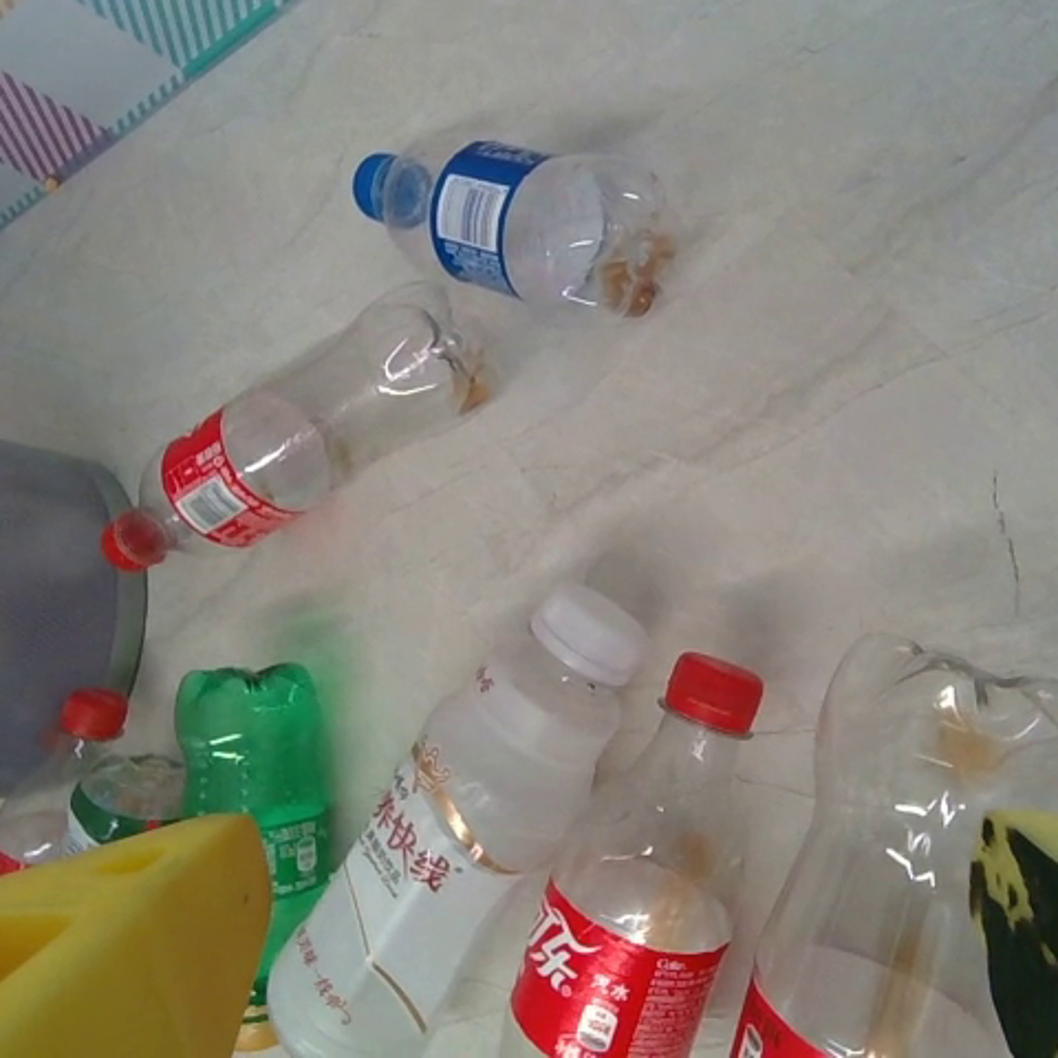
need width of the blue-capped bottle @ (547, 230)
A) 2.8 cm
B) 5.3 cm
B

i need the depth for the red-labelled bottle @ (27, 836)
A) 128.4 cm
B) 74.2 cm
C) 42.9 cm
C

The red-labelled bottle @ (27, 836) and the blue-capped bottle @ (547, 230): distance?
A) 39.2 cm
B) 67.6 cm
A

